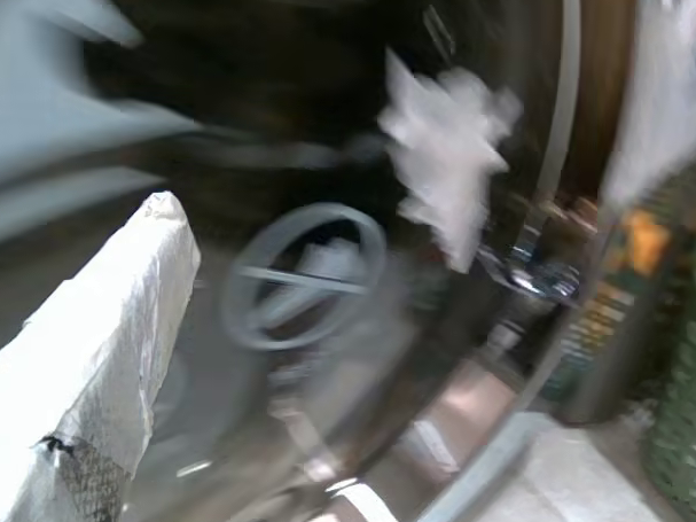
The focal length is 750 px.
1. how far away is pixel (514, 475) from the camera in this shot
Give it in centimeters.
73.4 cm
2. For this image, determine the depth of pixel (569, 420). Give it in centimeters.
73.8 cm
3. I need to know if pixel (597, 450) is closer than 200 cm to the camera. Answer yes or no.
yes
